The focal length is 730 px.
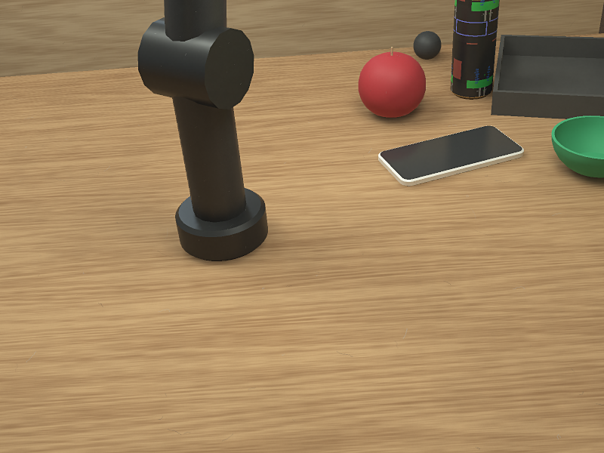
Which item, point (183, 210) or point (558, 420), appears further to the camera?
point (183, 210)

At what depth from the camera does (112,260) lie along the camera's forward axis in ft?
2.30

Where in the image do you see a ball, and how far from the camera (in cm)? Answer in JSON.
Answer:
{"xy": [426, 45], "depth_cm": 102.2}

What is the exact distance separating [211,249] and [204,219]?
0.097 ft

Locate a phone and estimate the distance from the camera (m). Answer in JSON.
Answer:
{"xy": [449, 155], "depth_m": 0.802}

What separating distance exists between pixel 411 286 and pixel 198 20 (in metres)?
0.29

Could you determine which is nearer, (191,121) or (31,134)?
(191,121)

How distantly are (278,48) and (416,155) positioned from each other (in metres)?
0.67

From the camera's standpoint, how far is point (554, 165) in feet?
2.58

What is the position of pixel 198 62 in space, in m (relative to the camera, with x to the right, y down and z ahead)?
(-0.081, -0.130, 0.574)

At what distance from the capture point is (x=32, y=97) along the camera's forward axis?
3.407 feet

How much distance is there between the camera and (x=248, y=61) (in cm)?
61.7

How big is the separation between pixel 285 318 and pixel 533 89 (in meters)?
0.52

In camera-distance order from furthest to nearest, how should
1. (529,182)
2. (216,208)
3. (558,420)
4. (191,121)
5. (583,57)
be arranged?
1. (583,57)
2. (529,182)
3. (216,208)
4. (191,121)
5. (558,420)

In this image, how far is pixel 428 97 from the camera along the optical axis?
3.103 ft

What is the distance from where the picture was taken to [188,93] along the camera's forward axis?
59.7 centimetres

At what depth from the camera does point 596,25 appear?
4.528 feet

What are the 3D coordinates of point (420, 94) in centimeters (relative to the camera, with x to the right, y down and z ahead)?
(14.3, -15.9, 87.5)

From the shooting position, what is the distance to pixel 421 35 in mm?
1027
